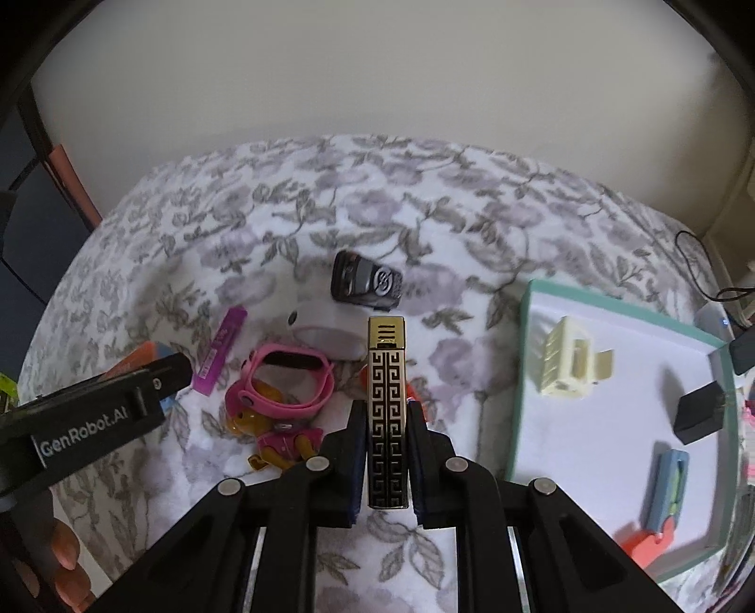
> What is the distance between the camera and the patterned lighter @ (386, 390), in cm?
~11.4 cm.
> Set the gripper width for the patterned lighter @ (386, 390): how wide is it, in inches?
~0.6 in.
